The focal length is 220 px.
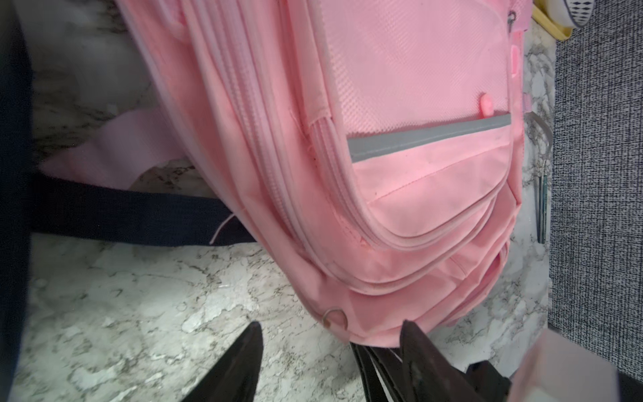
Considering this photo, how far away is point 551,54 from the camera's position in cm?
39.7

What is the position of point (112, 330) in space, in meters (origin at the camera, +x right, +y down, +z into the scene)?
(-0.106, 0.060, 0.111)

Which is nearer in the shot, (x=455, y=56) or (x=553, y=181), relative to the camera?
(x=455, y=56)

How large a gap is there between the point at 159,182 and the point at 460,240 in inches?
7.80

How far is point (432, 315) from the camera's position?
0.150 metres

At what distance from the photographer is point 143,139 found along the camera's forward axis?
0.108 meters

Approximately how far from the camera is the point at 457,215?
0.512 ft

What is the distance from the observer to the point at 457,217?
6.11 inches

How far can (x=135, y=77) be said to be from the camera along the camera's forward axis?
0.369 ft

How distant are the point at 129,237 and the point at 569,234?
2.320ft

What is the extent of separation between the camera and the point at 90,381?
10.8cm

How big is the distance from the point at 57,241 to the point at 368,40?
0.167 metres

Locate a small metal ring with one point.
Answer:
(335, 315)

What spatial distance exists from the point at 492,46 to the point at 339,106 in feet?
0.604

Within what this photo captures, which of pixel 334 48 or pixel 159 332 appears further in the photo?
pixel 159 332

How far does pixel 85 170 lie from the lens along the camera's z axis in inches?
3.97

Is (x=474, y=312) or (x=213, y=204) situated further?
(x=474, y=312)

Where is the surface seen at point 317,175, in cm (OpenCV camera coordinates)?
(-0.3, -1.1, 9.7)
